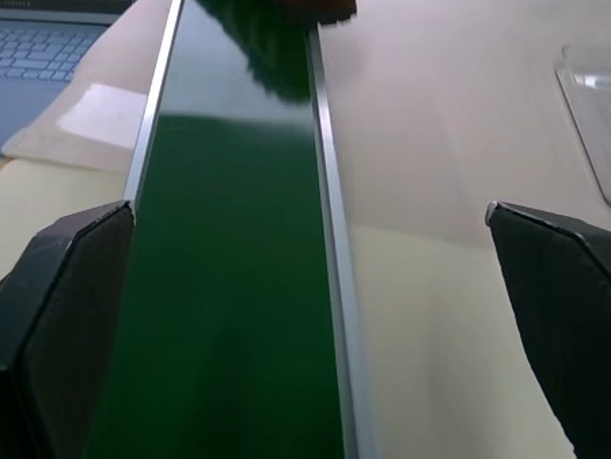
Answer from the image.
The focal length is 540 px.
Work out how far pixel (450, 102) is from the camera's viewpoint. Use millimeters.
382 millimeters
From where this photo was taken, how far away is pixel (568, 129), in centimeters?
36.6 centimeters
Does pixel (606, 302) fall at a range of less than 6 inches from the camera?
Yes
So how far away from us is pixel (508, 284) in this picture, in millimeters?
101 millimeters
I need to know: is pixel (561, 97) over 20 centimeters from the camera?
Yes
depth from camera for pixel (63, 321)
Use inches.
2.6 inches
